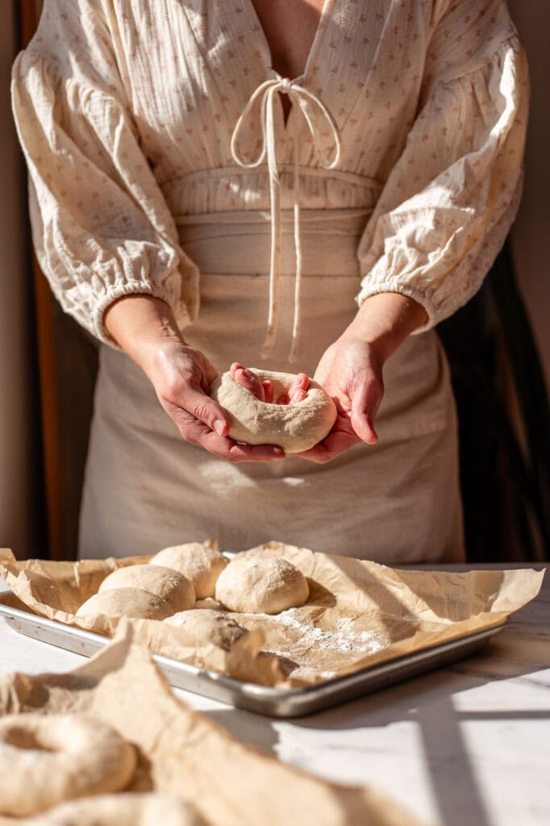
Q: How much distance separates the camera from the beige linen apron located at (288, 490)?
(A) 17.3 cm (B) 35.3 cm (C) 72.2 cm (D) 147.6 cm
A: D
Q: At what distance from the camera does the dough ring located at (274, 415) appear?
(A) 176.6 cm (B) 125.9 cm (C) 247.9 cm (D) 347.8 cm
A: B
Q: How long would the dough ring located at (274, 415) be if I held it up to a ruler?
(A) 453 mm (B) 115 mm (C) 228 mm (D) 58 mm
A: B
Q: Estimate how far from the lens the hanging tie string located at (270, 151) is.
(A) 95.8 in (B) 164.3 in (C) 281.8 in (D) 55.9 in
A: D
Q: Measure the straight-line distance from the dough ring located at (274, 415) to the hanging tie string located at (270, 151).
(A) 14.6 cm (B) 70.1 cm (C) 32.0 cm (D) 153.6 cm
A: C
